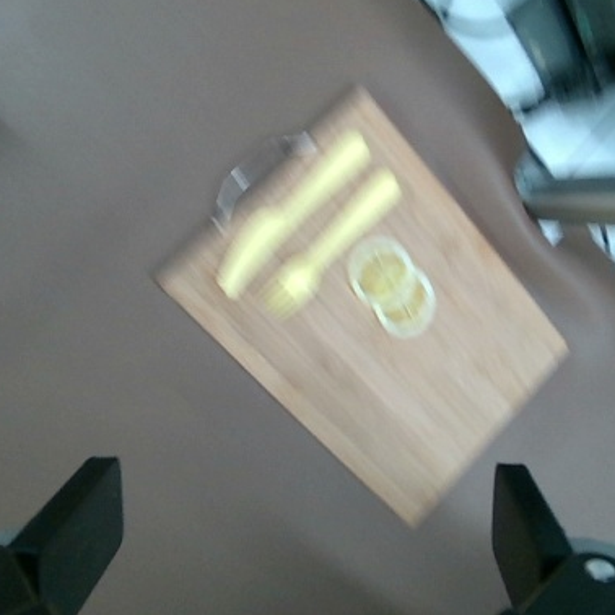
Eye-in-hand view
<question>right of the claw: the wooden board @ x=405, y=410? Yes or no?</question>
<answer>Yes</answer>
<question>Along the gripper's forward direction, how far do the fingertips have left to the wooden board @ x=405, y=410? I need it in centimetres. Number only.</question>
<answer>41.9</answer>
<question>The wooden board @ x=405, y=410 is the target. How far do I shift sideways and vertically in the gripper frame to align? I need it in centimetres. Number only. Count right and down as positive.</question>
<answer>(6.3, 11.7)</answer>
